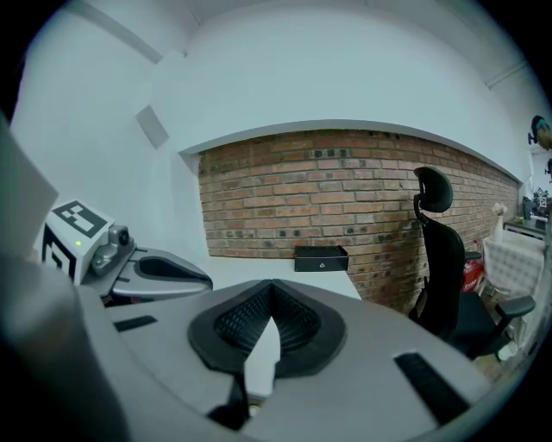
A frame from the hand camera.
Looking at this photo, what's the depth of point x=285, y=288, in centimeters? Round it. 9
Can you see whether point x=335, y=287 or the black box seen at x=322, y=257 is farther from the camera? black box seen at x=322, y=257
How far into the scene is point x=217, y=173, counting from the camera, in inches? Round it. 29
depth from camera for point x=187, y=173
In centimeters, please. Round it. 67
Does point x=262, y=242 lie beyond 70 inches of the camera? Nope
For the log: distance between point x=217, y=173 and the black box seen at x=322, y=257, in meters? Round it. 0.73
